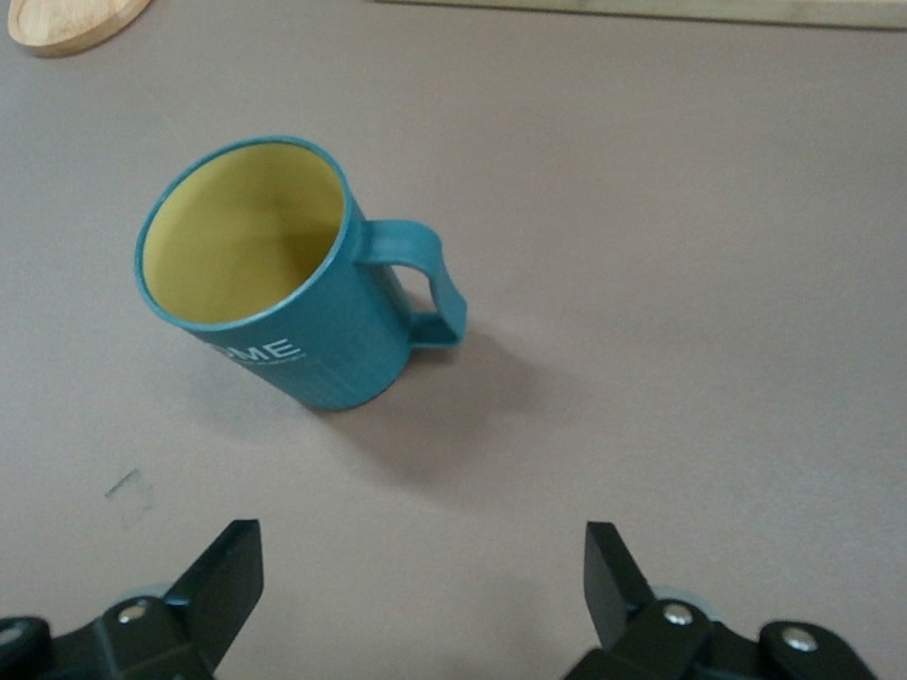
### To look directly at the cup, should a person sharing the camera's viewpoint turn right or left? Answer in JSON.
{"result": "left"}

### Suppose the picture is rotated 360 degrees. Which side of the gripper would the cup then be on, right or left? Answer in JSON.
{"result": "left"}

